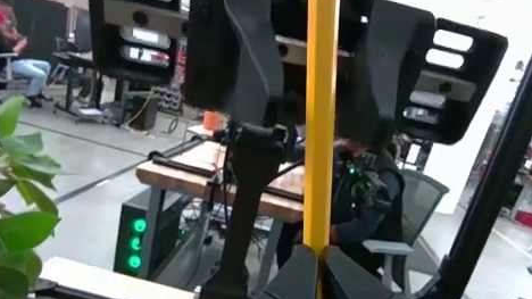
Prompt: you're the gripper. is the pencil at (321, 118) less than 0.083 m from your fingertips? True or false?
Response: True

